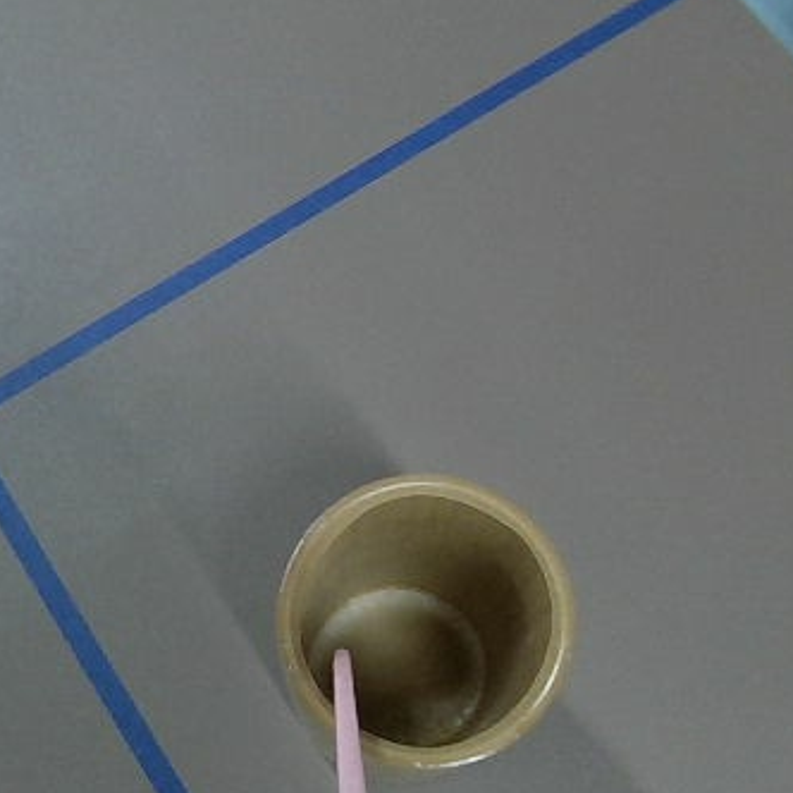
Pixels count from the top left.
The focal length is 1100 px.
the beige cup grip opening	8 cm
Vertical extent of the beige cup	13 cm
